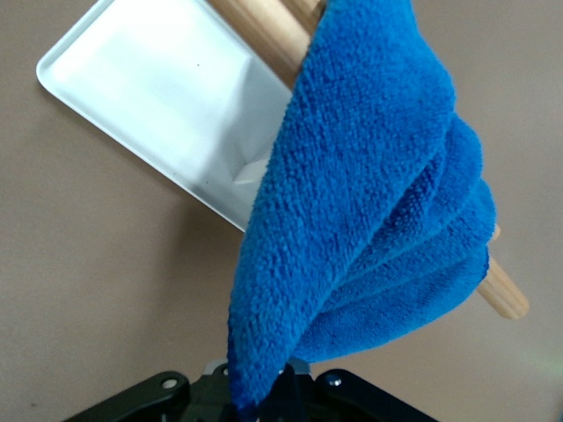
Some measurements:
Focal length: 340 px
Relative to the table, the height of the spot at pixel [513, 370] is 0 mm.
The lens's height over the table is 215 mm.
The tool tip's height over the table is 65 mm.
